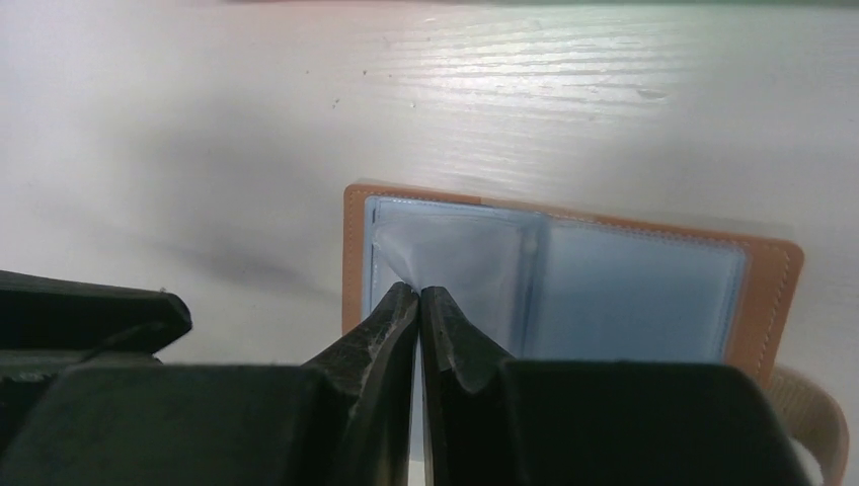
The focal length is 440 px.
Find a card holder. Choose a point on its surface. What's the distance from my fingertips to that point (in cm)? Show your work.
Where the fingertips would meet: at (418, 294), depth ≈ 14.9 cm
Card holder: at (582, 286), depth ≈ 15.8 cm
Forward = object depth − fingertip depth = 15.8 − 14.9 = 0.9 cm
Right of the fingertips ≈ 5.9 cm
Down from the fingertips ≈ -0.2 cm
Total distance = √(forward² + right² + down²) = √(0.9² + 5.9² + (-0.2)²) = 6.0 cm
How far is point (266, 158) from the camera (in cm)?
20.5
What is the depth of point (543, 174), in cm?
15.9
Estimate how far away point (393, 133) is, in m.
0.178
